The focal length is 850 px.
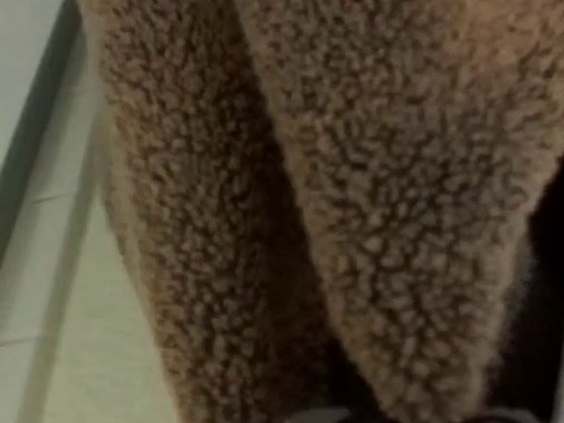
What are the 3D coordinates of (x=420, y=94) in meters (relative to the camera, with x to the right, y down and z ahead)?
(0.022, -0.019, 0.144)

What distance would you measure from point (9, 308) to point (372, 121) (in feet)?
1.181

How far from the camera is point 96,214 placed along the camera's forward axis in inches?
19.20

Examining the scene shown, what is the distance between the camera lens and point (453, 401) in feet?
0.444

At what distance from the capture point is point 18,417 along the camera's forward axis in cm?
40.0

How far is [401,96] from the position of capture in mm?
143

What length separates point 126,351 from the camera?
1.340ft

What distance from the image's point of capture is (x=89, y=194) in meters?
0.504

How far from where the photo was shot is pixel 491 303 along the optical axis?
5.52 inches

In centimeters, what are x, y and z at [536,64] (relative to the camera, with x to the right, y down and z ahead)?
(4.2, -2.4, 14.8)

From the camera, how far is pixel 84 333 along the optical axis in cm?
42.5

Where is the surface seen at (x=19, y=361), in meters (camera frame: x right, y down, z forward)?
(-0.134, 0.077, 0.425)

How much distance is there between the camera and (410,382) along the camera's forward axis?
0.458 ft
